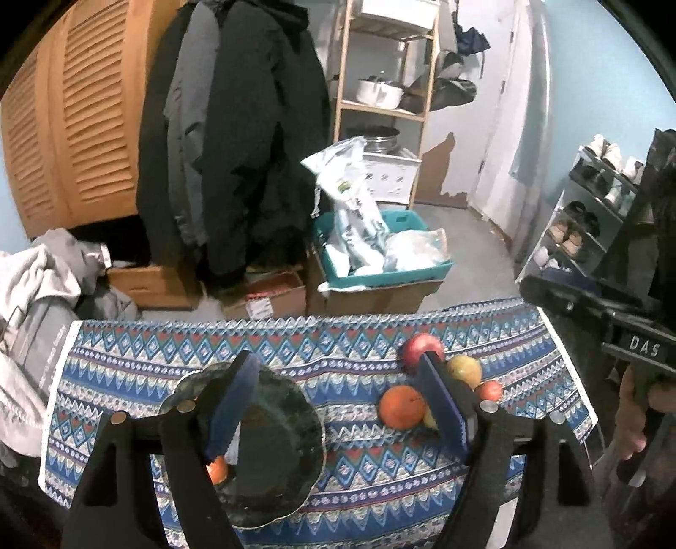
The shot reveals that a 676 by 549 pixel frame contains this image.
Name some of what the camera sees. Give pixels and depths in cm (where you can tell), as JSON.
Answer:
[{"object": "yellow-red fruit", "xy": [465, 369], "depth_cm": 36.9}, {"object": "red apple", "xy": [420, 348]}, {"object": "blue patterned cloth", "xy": [329, 351], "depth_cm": 40.1}, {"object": "dark green glass plate", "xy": [270, 444]}, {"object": "wooden shelf", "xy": [380, 110], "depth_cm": 65.2}, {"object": "shoe rack", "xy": [591, 211]}]

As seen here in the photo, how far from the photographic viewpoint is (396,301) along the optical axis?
0.713 m

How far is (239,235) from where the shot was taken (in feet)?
1.889

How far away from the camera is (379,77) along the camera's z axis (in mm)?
617

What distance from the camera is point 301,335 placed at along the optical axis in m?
0.441

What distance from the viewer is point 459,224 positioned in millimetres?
1651

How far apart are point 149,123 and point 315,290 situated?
25.12 inches

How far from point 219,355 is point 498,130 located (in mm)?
2076

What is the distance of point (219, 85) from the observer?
0.362m

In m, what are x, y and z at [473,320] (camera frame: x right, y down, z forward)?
(0.298, 0.078, 0.504)

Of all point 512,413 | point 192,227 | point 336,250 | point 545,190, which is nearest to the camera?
point 512,413

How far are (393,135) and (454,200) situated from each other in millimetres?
1260

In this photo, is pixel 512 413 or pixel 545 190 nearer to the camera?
pixel 512 413

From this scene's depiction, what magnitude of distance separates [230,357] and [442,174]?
5.973ft

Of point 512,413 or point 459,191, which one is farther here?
point 459,191

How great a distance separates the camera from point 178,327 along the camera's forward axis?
40.4 centimetres

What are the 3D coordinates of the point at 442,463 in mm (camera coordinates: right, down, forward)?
(162, 273, 303)

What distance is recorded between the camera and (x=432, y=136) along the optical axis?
4.695 ft
